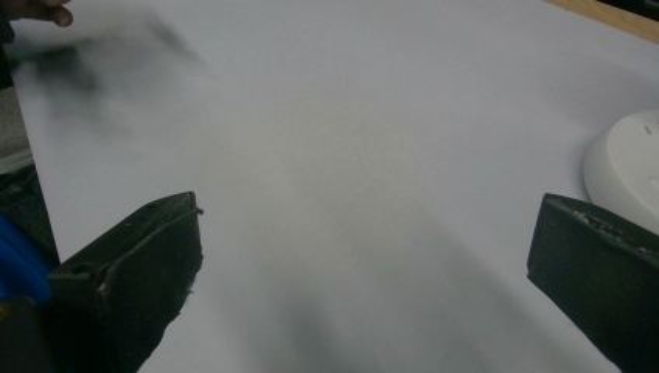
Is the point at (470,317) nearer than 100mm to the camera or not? no
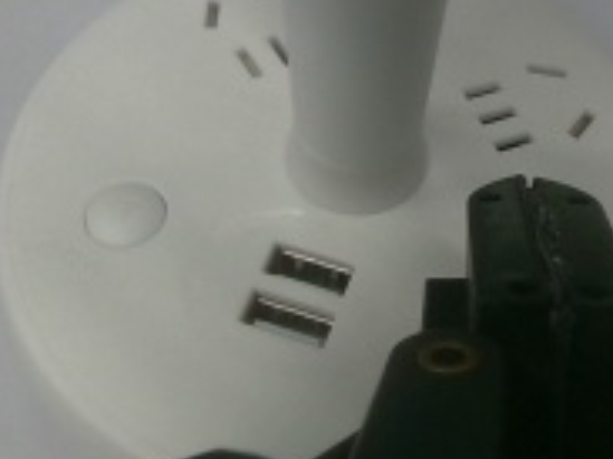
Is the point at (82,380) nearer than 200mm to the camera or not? yes
